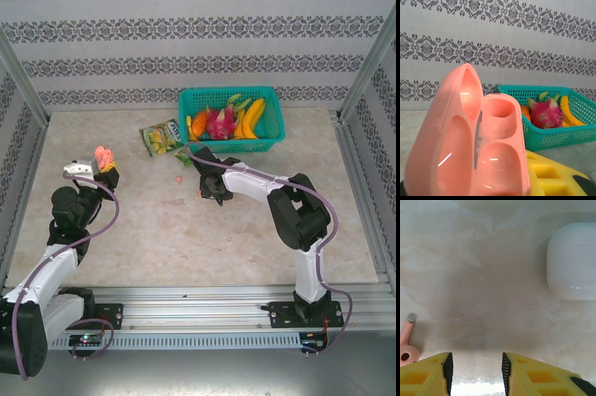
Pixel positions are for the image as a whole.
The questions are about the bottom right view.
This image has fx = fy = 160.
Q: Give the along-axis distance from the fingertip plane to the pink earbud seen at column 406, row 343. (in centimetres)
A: ~1.9 centimetres
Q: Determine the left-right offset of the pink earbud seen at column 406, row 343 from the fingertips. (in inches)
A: 2.0 inches left
